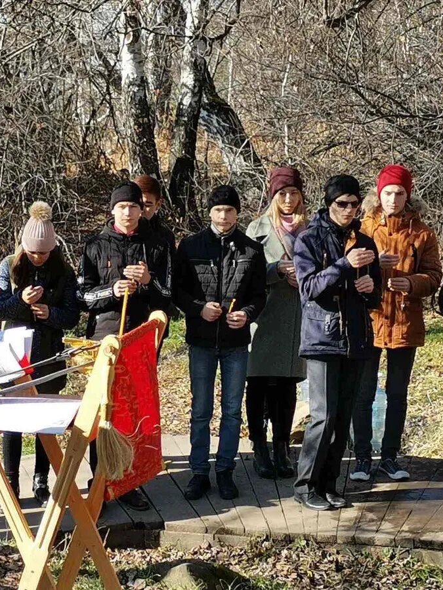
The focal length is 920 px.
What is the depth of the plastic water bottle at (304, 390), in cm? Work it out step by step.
Opposite edges: (306, 378), (307, 402)
True size ≈ 19.2 cm
Size in pixels = sqrt((307 - 306)^2 + (402 - 378)^2) = 24 px
Depth = focal length * true size / size in pixels = 920 * 19.2 / 24 = 736.0 cm
